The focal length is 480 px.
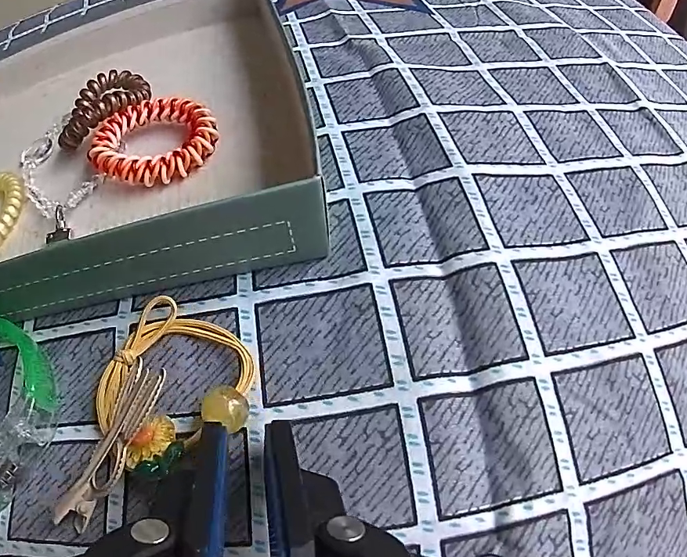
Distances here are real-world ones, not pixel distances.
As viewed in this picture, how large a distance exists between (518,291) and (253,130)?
0.127m

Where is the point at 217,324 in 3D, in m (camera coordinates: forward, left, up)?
(0.149, 0.040, -0.014)

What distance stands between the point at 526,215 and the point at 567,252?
0.067 ft

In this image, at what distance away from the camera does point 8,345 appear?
149 millimetres

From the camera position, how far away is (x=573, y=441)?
0.122 meters

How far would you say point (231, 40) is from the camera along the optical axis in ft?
0.839

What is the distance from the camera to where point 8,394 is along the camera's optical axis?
0.449 ft

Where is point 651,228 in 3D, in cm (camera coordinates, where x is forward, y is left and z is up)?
(16.2, -12.4, 2.2)

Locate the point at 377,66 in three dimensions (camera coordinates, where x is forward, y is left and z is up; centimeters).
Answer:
(22.3, -2.1, 10.4)

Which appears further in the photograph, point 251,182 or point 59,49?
point 59,49

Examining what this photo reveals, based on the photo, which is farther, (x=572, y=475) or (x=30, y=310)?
(x=30, y=310)

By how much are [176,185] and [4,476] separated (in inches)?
5.03

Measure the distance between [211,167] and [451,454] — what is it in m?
0.141

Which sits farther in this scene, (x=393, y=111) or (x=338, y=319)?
(x=393, y=111)

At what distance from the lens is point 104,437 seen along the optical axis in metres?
0.125

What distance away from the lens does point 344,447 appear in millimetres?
125

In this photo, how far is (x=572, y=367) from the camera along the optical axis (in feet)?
0.440

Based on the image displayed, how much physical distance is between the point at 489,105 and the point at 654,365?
13.1 cm

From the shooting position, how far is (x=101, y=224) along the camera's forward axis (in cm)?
17.5

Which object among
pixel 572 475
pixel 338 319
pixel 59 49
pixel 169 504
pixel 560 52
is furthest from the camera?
pixel 59 49

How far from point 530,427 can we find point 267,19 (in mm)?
228

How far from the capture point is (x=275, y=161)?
186 mm

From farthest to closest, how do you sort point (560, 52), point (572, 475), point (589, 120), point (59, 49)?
1. point (59, 49)
2. point (560, 52)
3. point (589, 120)
4. point (572, 475)
